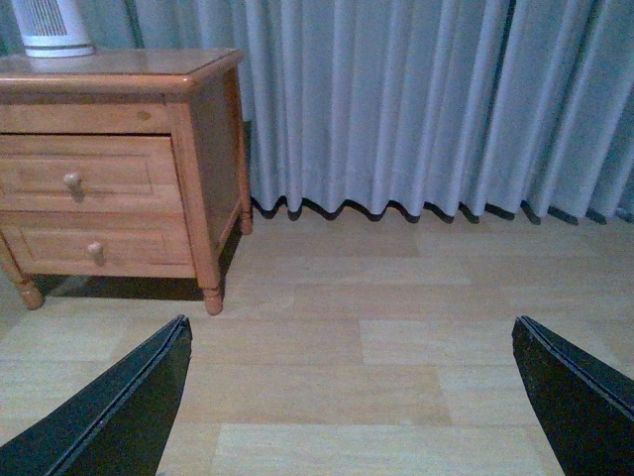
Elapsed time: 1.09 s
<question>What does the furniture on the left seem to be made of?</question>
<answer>Brown wood</answer>
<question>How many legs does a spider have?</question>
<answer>A spider has eight legs.</answer>
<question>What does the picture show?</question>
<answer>A room with a pale floor, a wooden chest of drawers on the left, long blue-grey curtains at the back, and two dark gripper fingers at the lower edges.</answer>
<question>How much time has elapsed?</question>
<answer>1.09 s</answer>
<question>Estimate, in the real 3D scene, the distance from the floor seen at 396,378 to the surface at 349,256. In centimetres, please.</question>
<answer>Around 41.1 cm</answer>
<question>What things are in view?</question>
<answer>Wooden drawers, a white object on top, curtains, floor, gripper fingers</answer>
